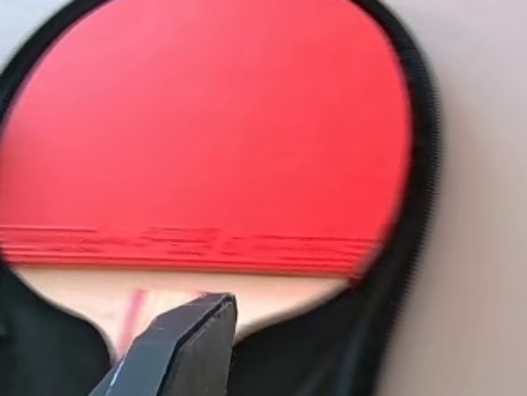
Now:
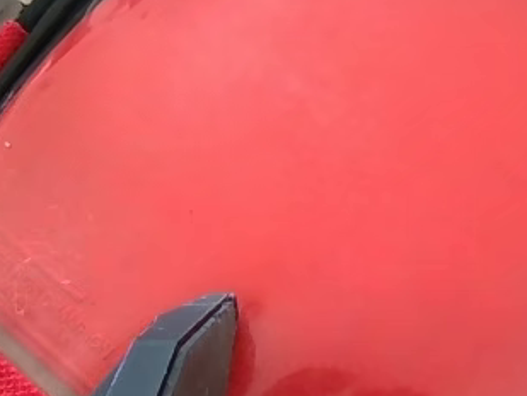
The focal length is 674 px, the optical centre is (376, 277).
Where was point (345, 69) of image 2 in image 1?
[34, 274]
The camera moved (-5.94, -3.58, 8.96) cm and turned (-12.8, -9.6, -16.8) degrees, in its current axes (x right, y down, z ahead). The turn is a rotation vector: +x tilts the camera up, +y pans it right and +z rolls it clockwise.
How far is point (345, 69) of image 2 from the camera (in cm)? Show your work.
Same point in image 1: (34, 274)
Lens distortion: small
Without the rotation = (34, 274) rotated by (12.8, 9.6, 16.8) degrees = (191, 46)
Shift in x = 191 - 345 = -154 px
Pixels from centre = 191 - 376 = -185 px
Depth = (focal length × move right - pixels from centre × move ahead) / shift = (674 × (-5.94) - (-185) × 8.96) / (-154) = (-4003.56 - (-1657.6)) / (-154) = -2345.96 / (-154) = 15.2 cm
